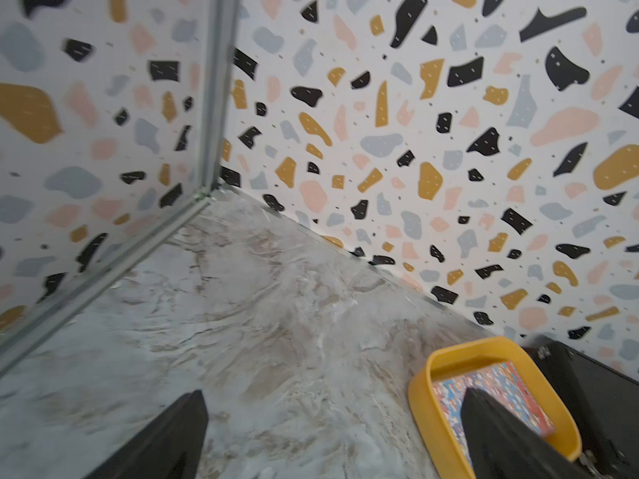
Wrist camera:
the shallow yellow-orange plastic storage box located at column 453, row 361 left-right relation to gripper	Right
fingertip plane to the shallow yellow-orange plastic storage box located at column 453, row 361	23.6 cm
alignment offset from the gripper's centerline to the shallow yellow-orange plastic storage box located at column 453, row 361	Right by 18.1 cm / down by 23.9 cm
